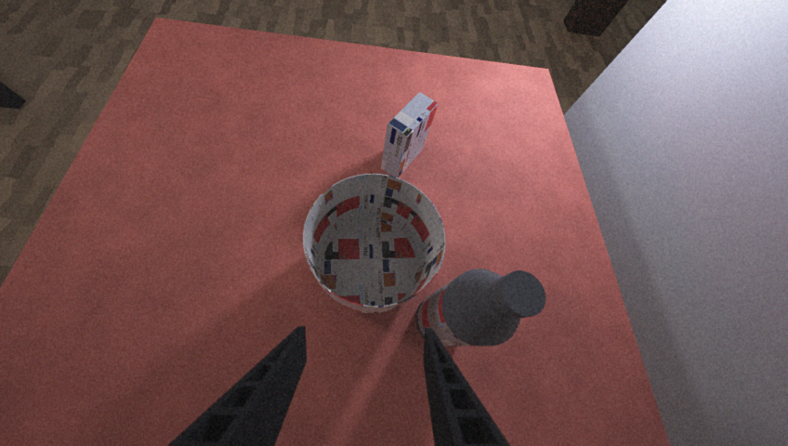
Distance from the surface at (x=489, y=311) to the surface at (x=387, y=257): 7.7 inches
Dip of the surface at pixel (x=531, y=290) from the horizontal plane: 0°
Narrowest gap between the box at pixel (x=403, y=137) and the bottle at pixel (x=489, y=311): 7.4 inches
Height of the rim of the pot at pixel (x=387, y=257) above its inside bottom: 4.2 inches
